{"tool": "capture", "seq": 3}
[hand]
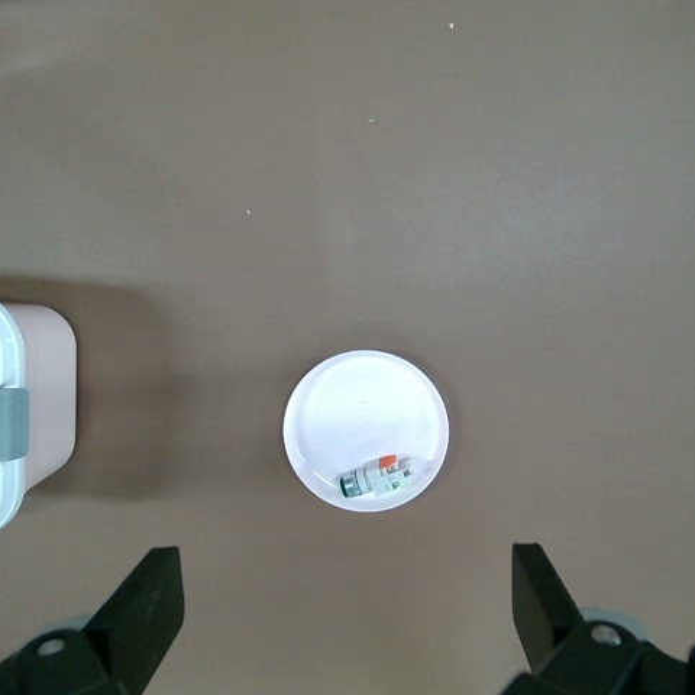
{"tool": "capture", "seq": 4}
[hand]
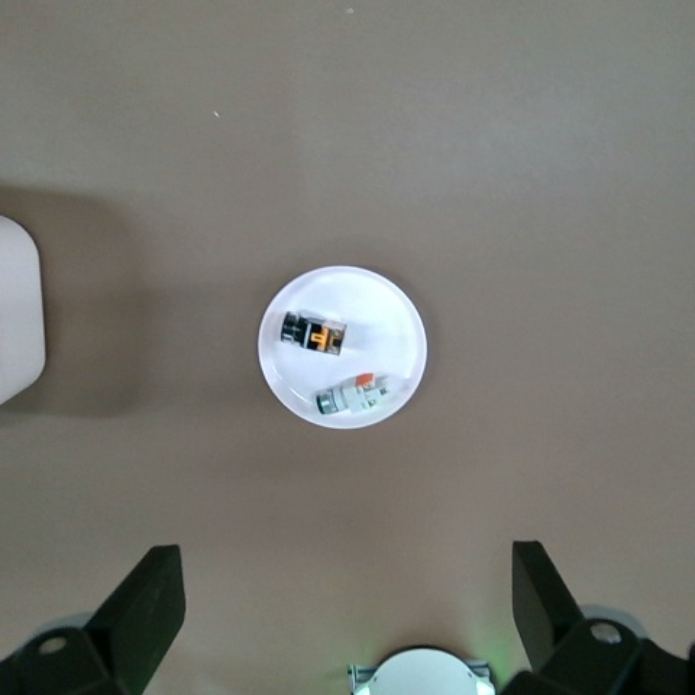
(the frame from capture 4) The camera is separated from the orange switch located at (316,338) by 592 millimeters.
